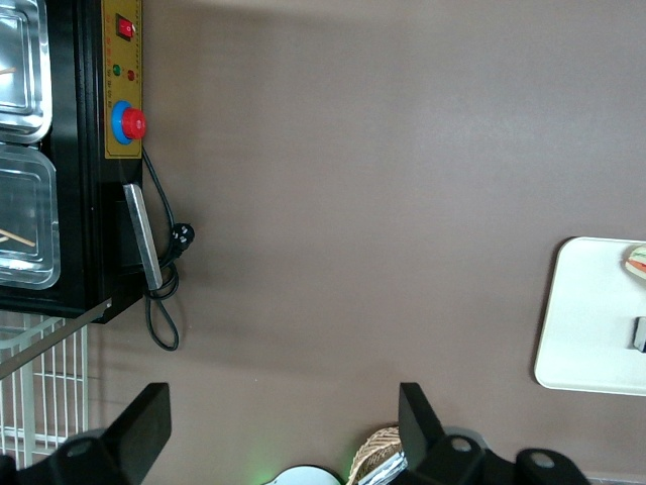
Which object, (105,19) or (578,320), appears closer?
(105,19)

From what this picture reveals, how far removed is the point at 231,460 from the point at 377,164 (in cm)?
56.7

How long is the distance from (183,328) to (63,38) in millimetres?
429

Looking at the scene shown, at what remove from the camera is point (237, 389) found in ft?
2.180

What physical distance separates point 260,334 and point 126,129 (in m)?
0.359

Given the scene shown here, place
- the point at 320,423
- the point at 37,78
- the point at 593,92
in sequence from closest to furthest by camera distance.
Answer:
1. the point at 37,78
2. the point at 593,92
3. the point at 320,423

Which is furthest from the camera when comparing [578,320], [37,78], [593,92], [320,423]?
[320,423]

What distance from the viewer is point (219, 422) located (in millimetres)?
679

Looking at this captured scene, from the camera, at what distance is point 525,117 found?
1.792 ft

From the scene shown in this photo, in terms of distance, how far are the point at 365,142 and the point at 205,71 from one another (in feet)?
0.823

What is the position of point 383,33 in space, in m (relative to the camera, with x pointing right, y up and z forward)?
(0.078, 0.293, 0.534)

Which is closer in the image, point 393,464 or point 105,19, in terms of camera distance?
point 105,19

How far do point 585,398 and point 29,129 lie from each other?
0.871 meters

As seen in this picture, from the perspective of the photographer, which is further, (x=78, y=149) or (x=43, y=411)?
(x=43, y=411)

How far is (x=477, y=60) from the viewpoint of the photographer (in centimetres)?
53.3

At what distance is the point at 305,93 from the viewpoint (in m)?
0.555

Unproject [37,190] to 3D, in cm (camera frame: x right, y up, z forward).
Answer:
(-34.9, 6.9, 47.1)

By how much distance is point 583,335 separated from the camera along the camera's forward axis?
60.4 cm

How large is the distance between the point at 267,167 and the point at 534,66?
0.395 m

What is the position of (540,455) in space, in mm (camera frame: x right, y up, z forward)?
(49, -47, 89)

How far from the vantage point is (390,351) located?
632 mm

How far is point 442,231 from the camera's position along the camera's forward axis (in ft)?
1.918

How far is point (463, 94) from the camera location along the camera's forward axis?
54.4 cm
